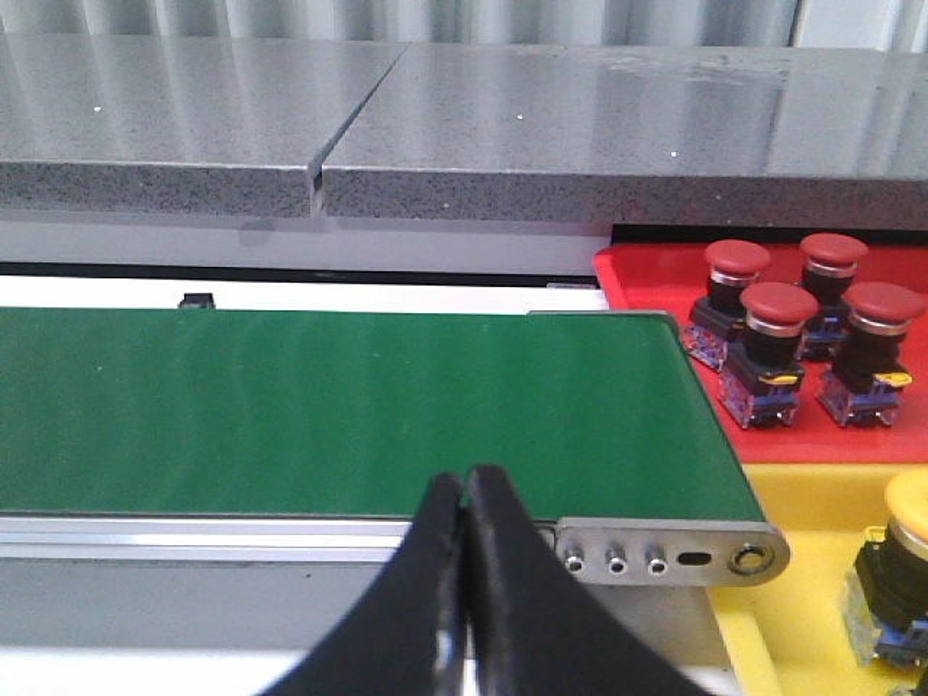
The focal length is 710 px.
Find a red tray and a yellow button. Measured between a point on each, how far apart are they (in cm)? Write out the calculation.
Red tray: at (643, 276), depth: about 54.8 cm
Yellow button: at (906, 492), depth: about 25.5 cm
Offset in the image plane: about 10.1 cm
Depth offset = 54.8 - 25.5 = 29.3 cm
Distance = sqrt(offset in the image plane^2 + depth offset^2) = sqrt(10.1^2 + 29.3^2) = 31.0 cm
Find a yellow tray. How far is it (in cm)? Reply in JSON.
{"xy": [785, 637], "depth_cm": 29.0}
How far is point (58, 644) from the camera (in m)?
0.287
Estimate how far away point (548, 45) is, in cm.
103.4
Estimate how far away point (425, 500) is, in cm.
10.1
